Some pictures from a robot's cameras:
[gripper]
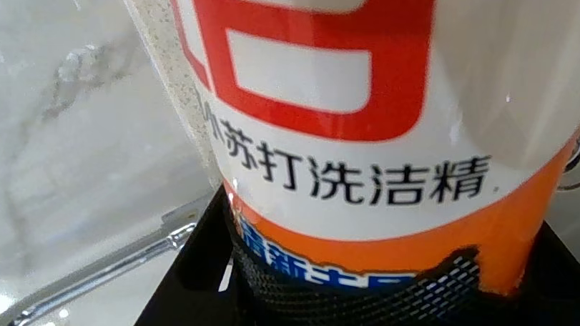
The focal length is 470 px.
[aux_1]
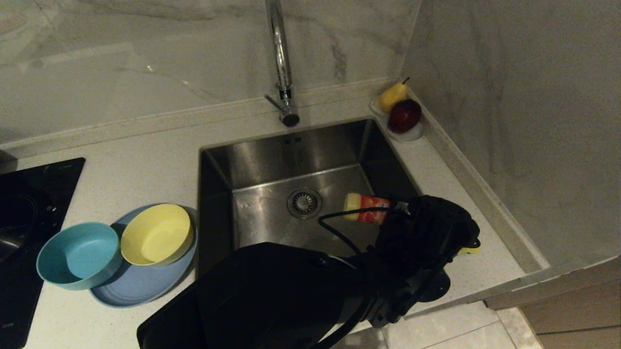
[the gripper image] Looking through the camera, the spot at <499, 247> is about 71 millimetres away.
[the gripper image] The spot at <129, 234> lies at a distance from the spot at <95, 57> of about 179 millimetres.
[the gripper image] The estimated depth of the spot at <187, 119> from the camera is 483 millimetres.
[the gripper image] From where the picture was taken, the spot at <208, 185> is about 509 millimetres away.
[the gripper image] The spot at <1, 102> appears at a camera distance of 434 millimetres.
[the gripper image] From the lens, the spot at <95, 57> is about 445 millimetres away.
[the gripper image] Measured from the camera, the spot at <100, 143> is 468 millimetres away.
